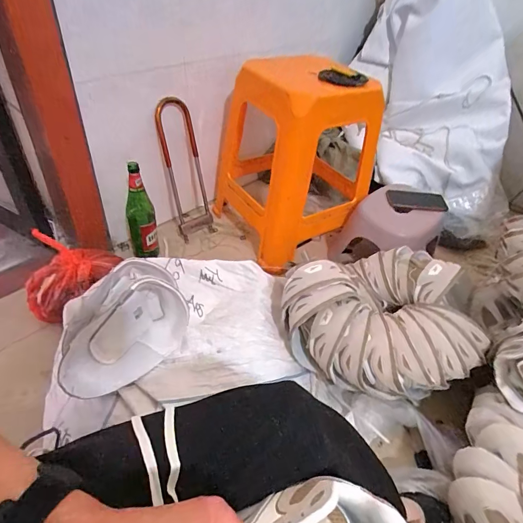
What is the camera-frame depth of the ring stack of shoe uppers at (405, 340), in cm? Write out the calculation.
Edges: (289, 339), (490, 340)
Actual size across the line of sight ≈ 41.8 cm
Apparent size = √((490 − 289)² + (340 − 339)²) = 201 px
Focal length ≈ 360 px
Distance from the camera = focal length × actual size ÷ apparent size = 360 × 41.8 ÷ 201 = 74.9 cm
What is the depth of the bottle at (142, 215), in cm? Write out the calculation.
Edges: (133, 161), (146, 257)
Actual size across the line of sight ≈ 24.4 cm
Apparent size = √((146 − 133)² + (257 − 161)²) = 97 px
Distance from the camera = focal length × actual size ÷ apparent size = 360 × 24.4 ÷ 97 = 90.6 cm
